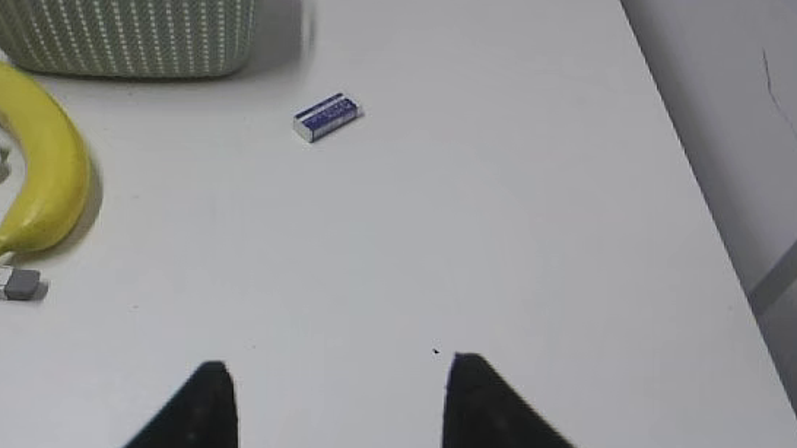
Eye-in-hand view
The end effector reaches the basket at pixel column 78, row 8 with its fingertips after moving 16.0 cm left, 3.2 cm up and 38.6 cm forward.
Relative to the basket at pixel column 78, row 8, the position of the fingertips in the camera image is lower.
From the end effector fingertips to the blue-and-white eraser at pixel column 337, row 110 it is 38.7 cm.
